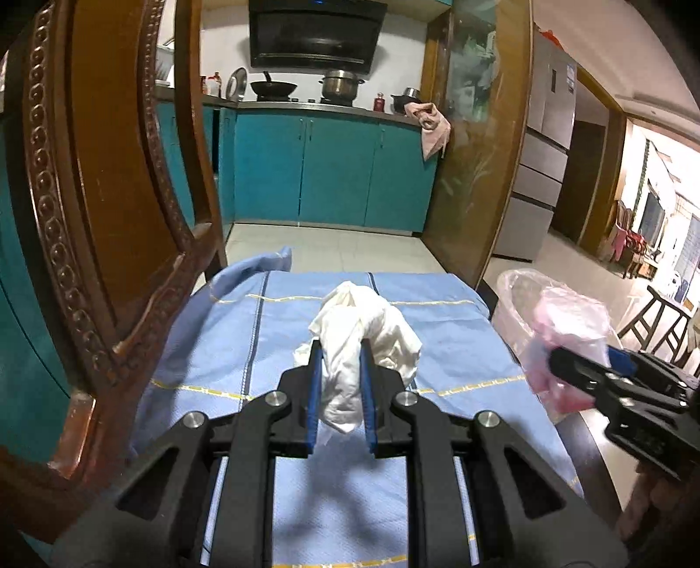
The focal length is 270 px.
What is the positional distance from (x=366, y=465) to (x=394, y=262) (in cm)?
133.9

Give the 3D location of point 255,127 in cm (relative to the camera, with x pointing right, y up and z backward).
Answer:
(-48.7, 90.1, -131.9)

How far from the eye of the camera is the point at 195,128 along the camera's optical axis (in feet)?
0.847

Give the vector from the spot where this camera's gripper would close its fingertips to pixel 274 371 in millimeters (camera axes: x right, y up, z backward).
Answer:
(-65, -56, -128)

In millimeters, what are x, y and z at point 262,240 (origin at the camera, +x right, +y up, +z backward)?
(-444, 247, -1507)

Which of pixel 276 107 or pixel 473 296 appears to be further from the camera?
pixel 276 107

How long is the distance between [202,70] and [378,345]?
230.7 centimetres

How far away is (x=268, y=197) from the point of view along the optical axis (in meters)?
1.575

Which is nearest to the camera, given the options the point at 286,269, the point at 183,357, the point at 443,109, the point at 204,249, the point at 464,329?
the point at 183,357

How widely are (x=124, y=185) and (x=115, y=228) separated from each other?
3.8 centimetres

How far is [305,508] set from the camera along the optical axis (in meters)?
0.146

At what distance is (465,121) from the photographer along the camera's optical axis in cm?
120.8

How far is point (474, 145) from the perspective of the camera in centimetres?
115.4

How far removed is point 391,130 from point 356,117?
0.227 meters

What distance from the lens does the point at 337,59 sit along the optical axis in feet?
4.689

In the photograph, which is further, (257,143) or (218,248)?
(257,143)

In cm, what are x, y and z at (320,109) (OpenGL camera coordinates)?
(-10.9, 98.9, -130.0)

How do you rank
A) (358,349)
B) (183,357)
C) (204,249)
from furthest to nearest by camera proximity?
1. (204,249)
2. (183,357)
3. (358,349)

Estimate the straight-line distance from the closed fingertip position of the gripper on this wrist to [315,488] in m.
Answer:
0.129

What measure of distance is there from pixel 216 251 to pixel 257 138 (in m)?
1.327

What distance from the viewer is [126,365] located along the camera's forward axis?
13.5 cm

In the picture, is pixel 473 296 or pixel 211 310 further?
pixel 473 296

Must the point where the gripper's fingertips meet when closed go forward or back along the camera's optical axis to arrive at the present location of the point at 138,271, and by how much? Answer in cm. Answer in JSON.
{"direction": "forward", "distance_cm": 4.0}

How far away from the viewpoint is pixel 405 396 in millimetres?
74

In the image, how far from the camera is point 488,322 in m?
0.351

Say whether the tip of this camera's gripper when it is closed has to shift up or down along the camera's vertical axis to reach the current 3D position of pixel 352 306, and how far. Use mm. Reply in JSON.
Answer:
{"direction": "up", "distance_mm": 23}

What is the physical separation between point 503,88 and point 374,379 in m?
1.403
